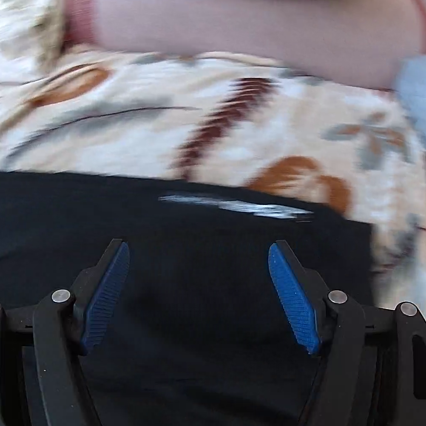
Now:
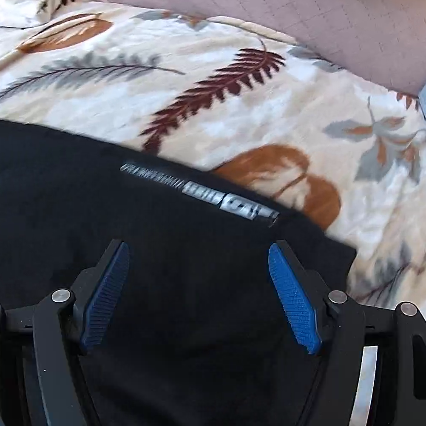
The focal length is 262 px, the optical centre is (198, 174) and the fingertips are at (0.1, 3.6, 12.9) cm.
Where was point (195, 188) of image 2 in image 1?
[234, 204]
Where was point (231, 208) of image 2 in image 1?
[264, 212]
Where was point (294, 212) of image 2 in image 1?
[318, 205]
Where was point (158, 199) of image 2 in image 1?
[196, 219]
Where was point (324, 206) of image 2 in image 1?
[338, 197]
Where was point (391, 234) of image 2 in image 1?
[398, 209]
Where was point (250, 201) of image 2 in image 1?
[277, 205]
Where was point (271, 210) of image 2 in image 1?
[299, 208]
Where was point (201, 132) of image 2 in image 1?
[226, 157]
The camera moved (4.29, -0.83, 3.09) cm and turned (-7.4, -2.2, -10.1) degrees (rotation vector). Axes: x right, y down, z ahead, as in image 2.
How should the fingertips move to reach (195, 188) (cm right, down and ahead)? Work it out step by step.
Same point in image 1: (234, 204)
Lens distortion: small
With the camera's turn undone = (234, 204) rotated by (7.4, 2.2, 10.1) degrees = (241, 177)
Parallax in x = 241 − 195 = 46 px
Pixels from centre = 241 − 198 = 43 px
Depth = (focal length × move right − pixels from centre × move ahead) ÷ parallax = (262 × 4.29 − 43 × 3.09) ÷ 46 = (1123.98 − 132.87) ÷ 46 = 991.11 ÷ 46 = 21.5 cm
Right of the camera = (x − centre x) × depth ÷ focal length = (195 − 198) × 21.5 ÷ 262 = -0.2 cm
Down from the camera = (y − centre y) × depth ÷ focal length = (188 − 174) × 21.5 ÷ 262 = 1.1 cm
Offset = (right, down, depth) − fingertips = (-0.2, 1.1, 21.5) − (0.1, 3.6, 12.9) = (-0.3, -2.5, 8.6) cm
If I closed now, would that point be between the fingertips? no
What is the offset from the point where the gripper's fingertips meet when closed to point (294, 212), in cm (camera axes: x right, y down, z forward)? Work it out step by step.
Same point in image 1: (318, 205)
Lens distortion: too large to triangulate
Estimated depth ≈ 20.5 cm
Right of the camera ≈ 8.0 cm
Down from the camera ≈ 3.1 cm
Offset = (right, down, depth) − fingertips = (8.0, 3.1, 20.5) − (0.1, 3.6, 12.9) = (7.9, -0.5, 7.6) cm
If I closed now, would that point be between the fingertips? no
